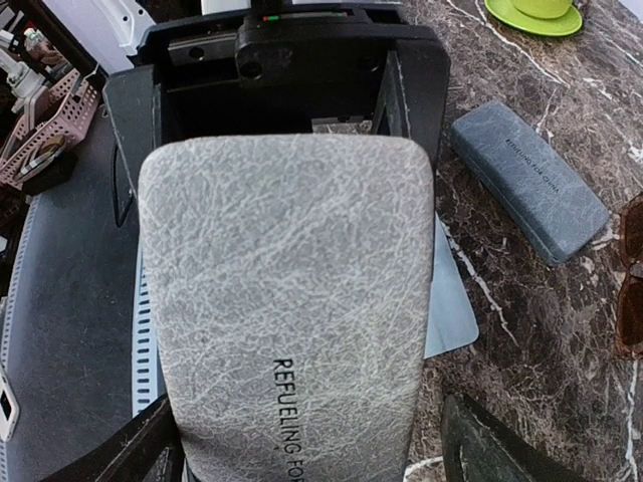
Of the spot at x=336, y=151 and the spot at x=422, y=107, the camera is closer to the spot at x=336, y=151.
Depth comparison of the spot at x=425, y=265 and the spot at x=117, y=369: the farther is the spot at x=117, y=369.
From the camera's viewpoint, the closer of the spot at x=551, y=368 and the spot at x=237, y=181 is the spot at x=237, y=181.
Judging by eye, the spot at x=435, y=311 is 26 centimetres from the camera.
Going straight from the spot at x=551, y=368 to the spot at x=117, y=369 covers 42 centimetres.
